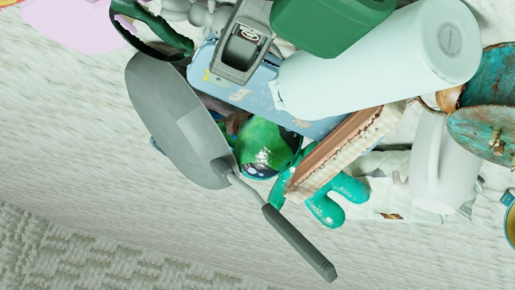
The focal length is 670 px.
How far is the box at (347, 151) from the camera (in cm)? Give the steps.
Endpoints: (294, 202), (406, 99)
Real size ≈ 14.5 cm
Apparent size = √((406 - 294)² + (202 - 99)²) = 152 px
Depth = focal length × real size / apparent size = 670 × 14.5 / 152 = 63.9 cm
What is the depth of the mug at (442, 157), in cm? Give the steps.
Endpoints: (445, 114), (445, 215)
Real size ≈ 9.7 cm
Apparent size = 215 - 114 = 101 px
Depth = focal length × real size / apparent size = 670 × 9.7 / 101 = 64.3 cm
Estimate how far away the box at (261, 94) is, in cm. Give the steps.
Endpoints: (193, 54), (344, 119)
Real size ≈ 16.3 cm
Apparent size = √((344 - 193)² + (119 - 54)²) = 164 px
Depth = focal length × real size / apparent size = 670 × 16.3 / 164 = 66.6 cm
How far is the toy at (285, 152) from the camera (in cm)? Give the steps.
Endpoints: (218, 120), (341, 225)
Real size ≈ 18.2 cm
Apparent size = √((341 - 218)² + (225 - 120)²) = 162 px
Depth = focal length × real size / apparent size = 670 × 18.2 / 162 = 75.3 cm
